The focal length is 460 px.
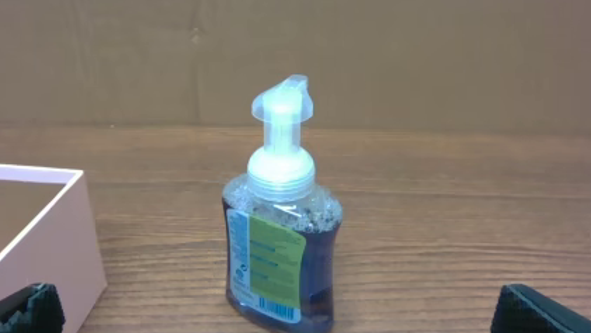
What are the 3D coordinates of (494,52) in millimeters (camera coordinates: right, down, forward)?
(255, -147, 591)

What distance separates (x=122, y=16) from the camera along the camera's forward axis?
55.5cm

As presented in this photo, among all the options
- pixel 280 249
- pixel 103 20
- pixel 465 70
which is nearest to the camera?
pixel 280 249

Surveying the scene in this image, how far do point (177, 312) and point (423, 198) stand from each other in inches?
10.83

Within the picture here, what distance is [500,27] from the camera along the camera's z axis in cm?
57.5

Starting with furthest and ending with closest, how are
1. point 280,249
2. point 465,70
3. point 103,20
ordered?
point 465,70 → point 103,20 → point 280,249

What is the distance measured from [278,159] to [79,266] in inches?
6.26

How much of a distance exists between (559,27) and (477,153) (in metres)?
0.19

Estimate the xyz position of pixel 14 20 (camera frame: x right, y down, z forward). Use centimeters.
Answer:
(-36.0, -18.7, 55.3)

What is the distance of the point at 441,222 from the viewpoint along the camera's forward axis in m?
0.45

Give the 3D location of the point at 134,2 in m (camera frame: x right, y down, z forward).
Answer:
(-0.202, -0.205, 0.547)

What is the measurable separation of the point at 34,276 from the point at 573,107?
2.171 ft

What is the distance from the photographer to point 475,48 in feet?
1.93

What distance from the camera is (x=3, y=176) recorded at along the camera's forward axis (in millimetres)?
305

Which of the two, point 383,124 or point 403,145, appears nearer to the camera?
point 403,145

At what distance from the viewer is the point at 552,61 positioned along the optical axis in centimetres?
59.8

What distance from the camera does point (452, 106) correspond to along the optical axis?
2.053ft

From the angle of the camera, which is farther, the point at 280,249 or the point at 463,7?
the point at 463,7

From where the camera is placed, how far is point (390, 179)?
1.696 feet

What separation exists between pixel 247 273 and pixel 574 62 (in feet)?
1.74

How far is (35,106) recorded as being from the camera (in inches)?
24.03

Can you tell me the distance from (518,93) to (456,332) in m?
0.40

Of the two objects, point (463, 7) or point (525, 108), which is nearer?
point (463, 7)
